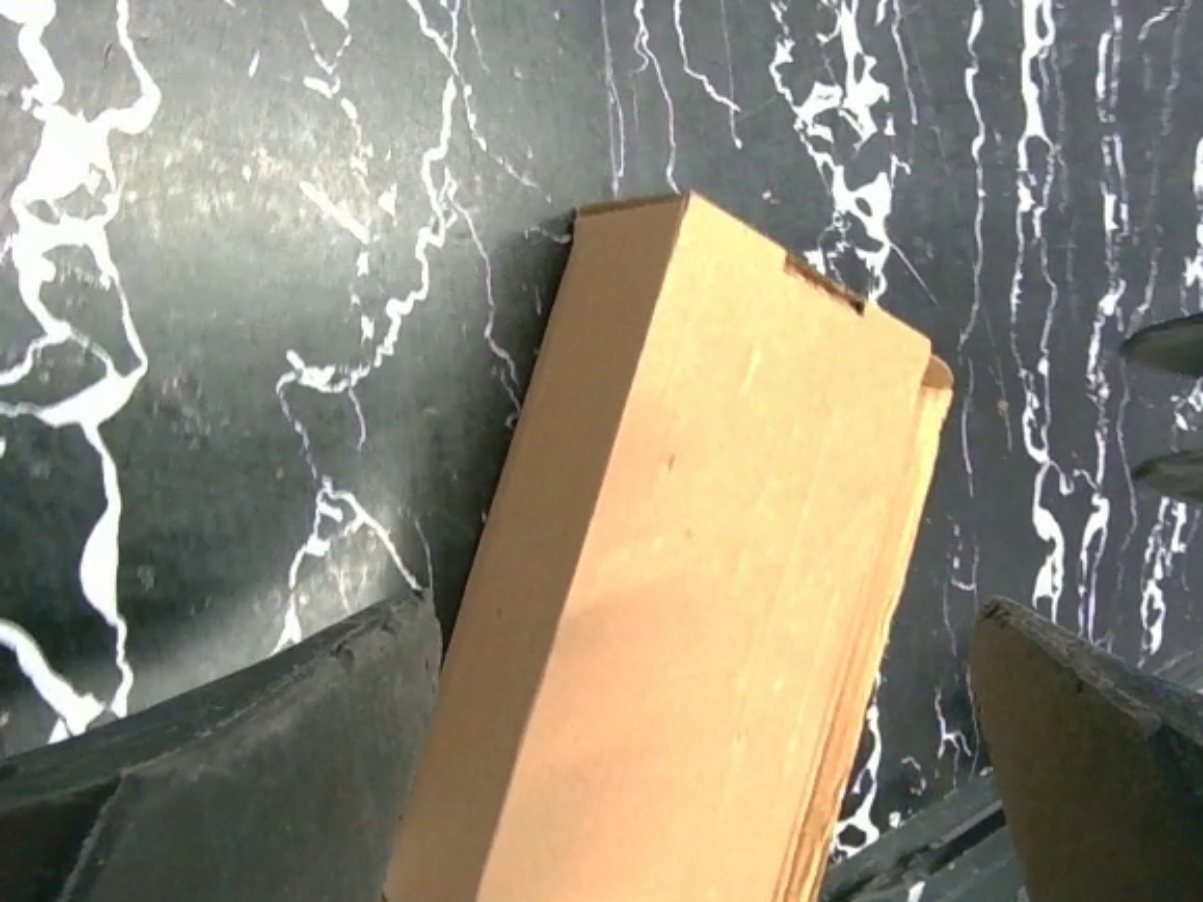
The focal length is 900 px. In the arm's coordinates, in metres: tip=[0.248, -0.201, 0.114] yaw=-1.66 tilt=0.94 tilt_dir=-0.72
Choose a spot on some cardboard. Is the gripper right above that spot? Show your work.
Cardboard: pixel (697, 541)
Spot straight below the gripper: (453, 526)
Offset right in the picture ≈ 0.037 m
Offset up in the picture ≈ -0.001 m
Picture right, in the arm's axes = (cos(yaw), sin(yaw)) = (cos(-1.66), sin(-1.66)) = (-0.089, -0.996)
Picture up, in the arm's axes = (-sin(yaw), cos(yaw)) = (0.996, -0.089)
Move = offset right × picture right + offset up × picture up = 0.037 × (-0.089, -0.996) + (-0.001) × (0.996, -0.089) = (-0.004, -0.037) m
Target = tip + move = (0.248, -0.201) + (-0.004, -0.037) = (0.244, -0.238) m
Distance to move = √((-0.004)² + (-0.037)²) = 0.037 m
Lined up (within 0.02 m)? 0.037 ≥ 0.02, so no
